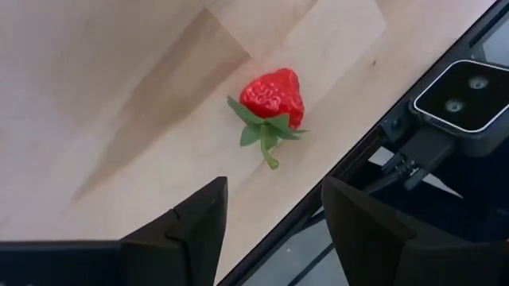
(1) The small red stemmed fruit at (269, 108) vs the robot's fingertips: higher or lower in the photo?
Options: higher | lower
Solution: higher
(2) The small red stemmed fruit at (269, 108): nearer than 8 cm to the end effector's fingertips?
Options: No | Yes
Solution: Yes
